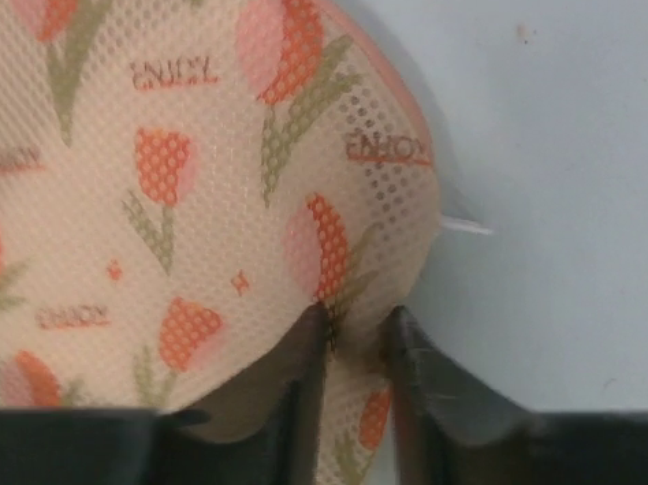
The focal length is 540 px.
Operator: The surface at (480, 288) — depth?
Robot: 15.7 cm
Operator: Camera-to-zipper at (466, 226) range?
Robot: 15.8 cm
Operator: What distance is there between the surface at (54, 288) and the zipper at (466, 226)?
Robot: 12.4 cm
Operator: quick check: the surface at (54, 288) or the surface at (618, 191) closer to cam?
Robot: The surface at (618, 191)
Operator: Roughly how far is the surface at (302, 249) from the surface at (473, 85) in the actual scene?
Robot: 7.1 cm
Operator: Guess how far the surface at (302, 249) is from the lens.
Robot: 14.2 cm
